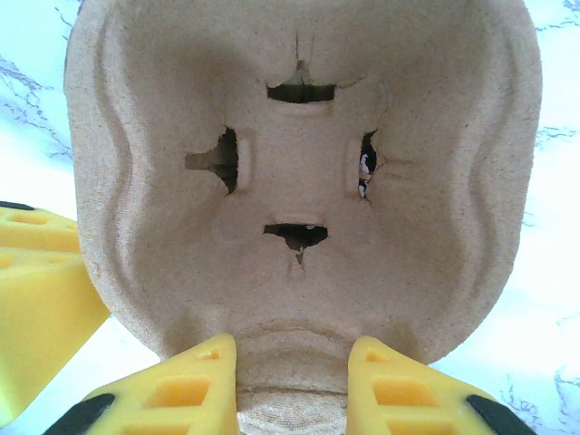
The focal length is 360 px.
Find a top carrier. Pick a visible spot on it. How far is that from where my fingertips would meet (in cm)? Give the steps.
Where the fingertips would meet: at (292, 358), depth ~ 9.3 cm
Top carrier: at (299, 181), depth ~ 13.6 cm
Ahead = object depth - fingertip depth = 13.6 - 9.3 = 4.3 cm
Right of the fingertips ~ 0.3 cm
Down from the fingertips ~ -5.1 cm
Total distance = sqrt(ahead**2 + right**2 + down**2) = sqrt(4.3**2 + 0.3**2 + (-5.1)**2) = 6.7 cm
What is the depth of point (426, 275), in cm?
9.6
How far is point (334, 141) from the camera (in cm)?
13.3
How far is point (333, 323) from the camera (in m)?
0.091
